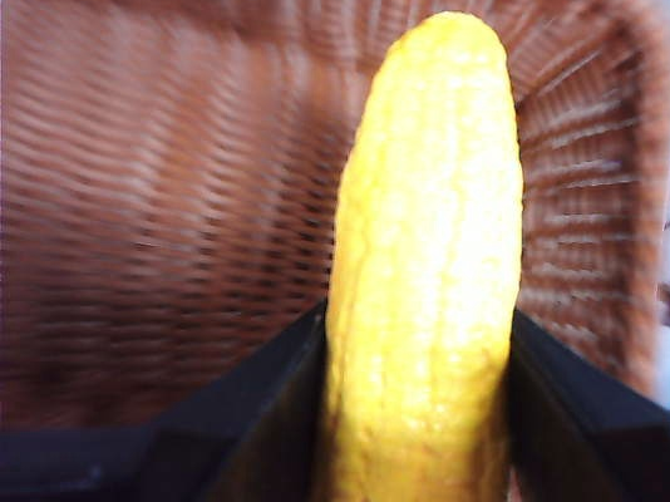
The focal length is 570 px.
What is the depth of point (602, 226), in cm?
19.6
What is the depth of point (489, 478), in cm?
10.0
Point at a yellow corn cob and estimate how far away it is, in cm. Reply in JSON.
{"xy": [427, 277], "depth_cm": 9.9}
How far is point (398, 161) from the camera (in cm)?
10.5
